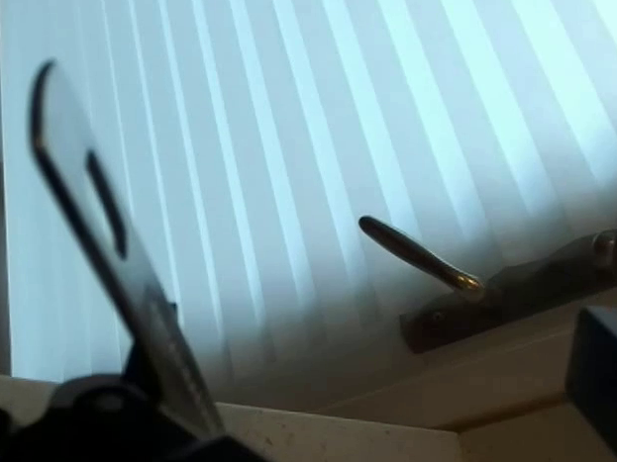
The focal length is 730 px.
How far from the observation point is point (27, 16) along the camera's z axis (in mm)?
1052

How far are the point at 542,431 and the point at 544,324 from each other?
115 millimetres

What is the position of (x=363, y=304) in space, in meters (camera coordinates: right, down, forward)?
(0.046, 0.063, 0.627)

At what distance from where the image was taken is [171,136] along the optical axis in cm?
81.0

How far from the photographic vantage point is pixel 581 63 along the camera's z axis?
583mm

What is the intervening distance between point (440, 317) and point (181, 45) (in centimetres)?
45.8

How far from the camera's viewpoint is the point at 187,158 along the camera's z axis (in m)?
0.79

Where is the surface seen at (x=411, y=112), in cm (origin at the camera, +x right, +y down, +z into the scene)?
(8.9, -10.4, 65.0)

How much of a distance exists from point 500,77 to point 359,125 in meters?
0.13

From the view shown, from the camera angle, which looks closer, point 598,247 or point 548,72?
point 598,247

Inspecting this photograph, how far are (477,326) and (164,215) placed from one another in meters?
0.36

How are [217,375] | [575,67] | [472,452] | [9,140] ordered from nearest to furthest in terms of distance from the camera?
[472,452] < [575,67] < [217,375] < [9,140]

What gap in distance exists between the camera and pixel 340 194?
0.67 m

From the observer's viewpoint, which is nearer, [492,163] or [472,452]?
[472,452]

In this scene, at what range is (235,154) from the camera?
74.9cm

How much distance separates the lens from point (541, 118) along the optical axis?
58.8 cm

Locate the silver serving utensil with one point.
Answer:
(129, 267)

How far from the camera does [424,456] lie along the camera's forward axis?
1.407 feet
